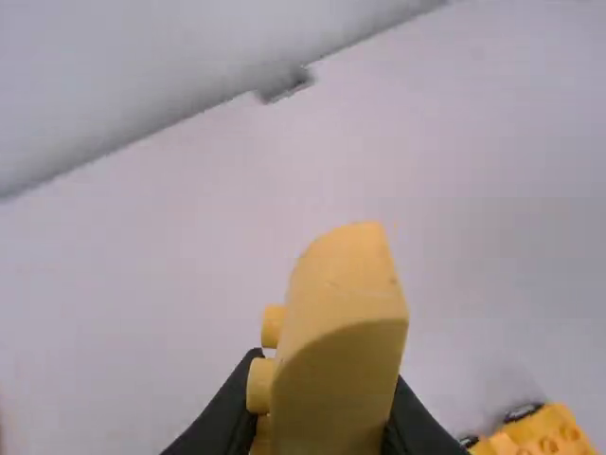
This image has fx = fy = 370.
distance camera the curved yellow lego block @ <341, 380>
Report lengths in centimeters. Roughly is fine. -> Maybe 6 centimeters.
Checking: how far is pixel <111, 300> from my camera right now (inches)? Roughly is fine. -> Somewhere near 12 inches.
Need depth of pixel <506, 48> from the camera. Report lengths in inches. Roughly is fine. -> The camera is 17 inches from pixel <506, 48>.
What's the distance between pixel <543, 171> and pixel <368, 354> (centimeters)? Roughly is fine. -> Around 37 centimeters, point to point.
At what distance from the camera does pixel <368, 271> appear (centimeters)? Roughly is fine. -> About 7 centimeters from the camera.
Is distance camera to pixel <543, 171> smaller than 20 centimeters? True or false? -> false
